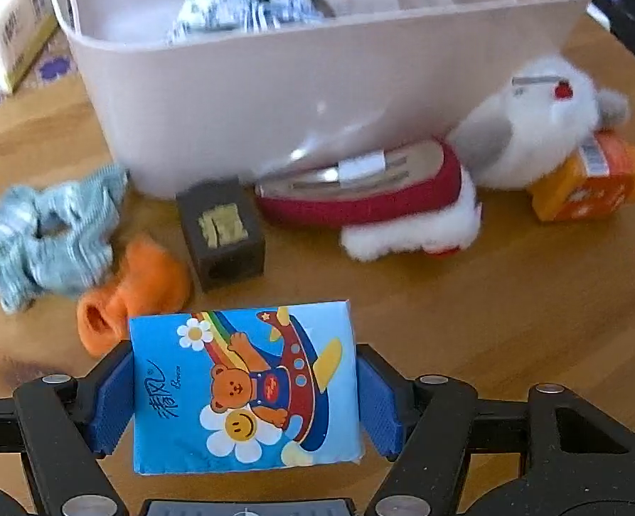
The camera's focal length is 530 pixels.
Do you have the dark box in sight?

Yes.

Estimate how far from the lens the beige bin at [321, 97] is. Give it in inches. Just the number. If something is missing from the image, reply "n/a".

8.5

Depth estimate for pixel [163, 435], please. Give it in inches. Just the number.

4.8

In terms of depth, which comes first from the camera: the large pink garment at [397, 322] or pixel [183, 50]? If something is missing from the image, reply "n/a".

n/a

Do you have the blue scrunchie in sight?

Yes.

